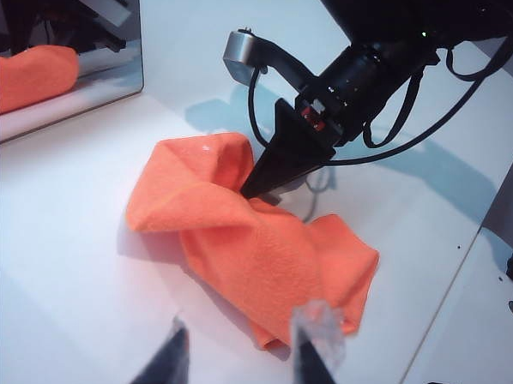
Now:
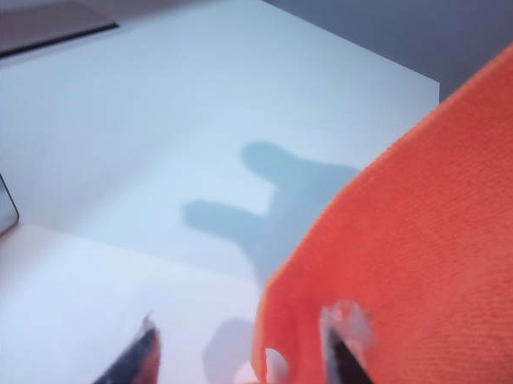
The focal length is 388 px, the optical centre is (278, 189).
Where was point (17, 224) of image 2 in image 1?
[141, 92]
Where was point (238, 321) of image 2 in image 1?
hidden
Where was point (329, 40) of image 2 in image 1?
hidden
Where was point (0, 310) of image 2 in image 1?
[115, 146]
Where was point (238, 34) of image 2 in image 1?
hidden
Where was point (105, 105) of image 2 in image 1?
[225, 28]
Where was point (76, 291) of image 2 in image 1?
hidden
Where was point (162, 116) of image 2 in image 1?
hidden
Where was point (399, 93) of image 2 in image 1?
[495, 102]
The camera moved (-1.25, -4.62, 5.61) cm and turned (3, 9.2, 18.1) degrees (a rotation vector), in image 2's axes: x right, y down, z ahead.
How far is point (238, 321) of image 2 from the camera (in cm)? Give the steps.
Same point in image 1: hidden, so can't triangulate
Estimated depth: about 30.7 cm
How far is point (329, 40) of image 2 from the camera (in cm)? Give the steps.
Same point in image 1: hidden, so can't triangulate
Estimated depth: about 99.5 cm
